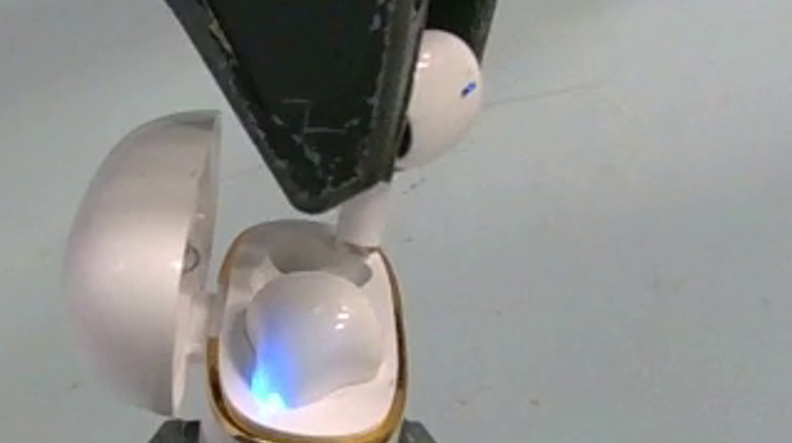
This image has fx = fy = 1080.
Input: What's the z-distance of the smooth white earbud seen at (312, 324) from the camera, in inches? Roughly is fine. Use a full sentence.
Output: In this image, the depth of the smooth white earbud seen at (312, 324) is roughly 5 in.
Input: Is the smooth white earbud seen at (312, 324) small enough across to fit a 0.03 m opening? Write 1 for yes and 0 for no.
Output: 1
